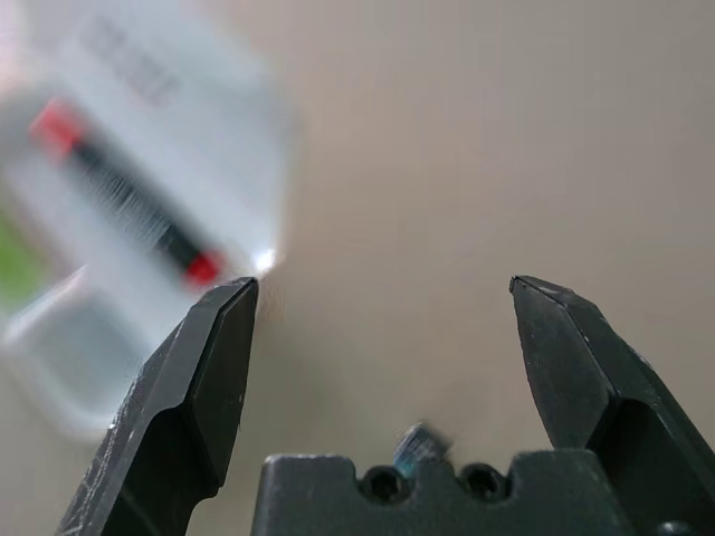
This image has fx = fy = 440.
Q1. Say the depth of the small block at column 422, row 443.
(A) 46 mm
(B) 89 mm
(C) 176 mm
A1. (C)

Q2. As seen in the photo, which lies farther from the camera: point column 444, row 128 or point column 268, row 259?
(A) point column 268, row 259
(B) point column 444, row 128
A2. (B)

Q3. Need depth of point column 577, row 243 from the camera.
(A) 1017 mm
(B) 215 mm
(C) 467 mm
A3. (B)

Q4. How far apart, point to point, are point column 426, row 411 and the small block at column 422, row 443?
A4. 13 mm.

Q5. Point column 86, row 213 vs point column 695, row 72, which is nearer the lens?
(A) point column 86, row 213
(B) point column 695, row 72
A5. (A)

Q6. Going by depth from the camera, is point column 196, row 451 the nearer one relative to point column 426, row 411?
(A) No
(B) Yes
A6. (B)

